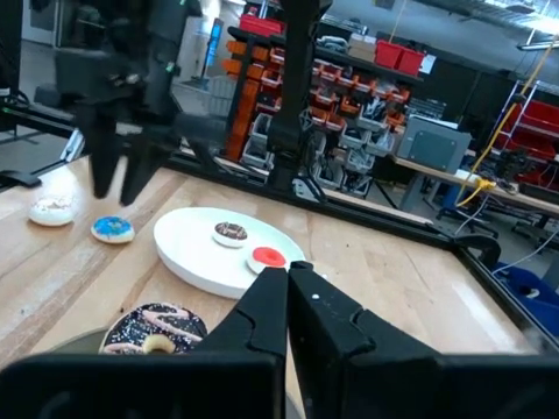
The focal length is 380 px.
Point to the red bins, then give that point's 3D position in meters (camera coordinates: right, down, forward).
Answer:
[386,52], at (0.572, -0.848, 2.088)

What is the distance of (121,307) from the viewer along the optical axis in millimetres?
332

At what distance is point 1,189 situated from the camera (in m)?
0.452

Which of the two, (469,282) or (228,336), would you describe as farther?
(469,282)

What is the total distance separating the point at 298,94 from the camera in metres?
0.639

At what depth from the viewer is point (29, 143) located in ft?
8.776

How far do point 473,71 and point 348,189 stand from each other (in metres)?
2.293

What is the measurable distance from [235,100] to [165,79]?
2140 mm

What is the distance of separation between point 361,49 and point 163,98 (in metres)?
2.010

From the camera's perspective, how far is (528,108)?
12.193ft

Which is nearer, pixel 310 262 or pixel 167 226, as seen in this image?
pixel 167 226

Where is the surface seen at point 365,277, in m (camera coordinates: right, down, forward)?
(0.118, 0.095, 0.536)

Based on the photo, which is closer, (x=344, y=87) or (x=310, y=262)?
(x=310, y=262)

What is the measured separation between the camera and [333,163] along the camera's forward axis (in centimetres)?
229.0

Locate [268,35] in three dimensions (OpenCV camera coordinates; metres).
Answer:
(-0.072, -1.071, 2.318)

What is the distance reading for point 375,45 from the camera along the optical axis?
208.3 cm

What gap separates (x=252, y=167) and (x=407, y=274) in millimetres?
385

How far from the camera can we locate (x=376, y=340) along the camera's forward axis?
0.063 metres
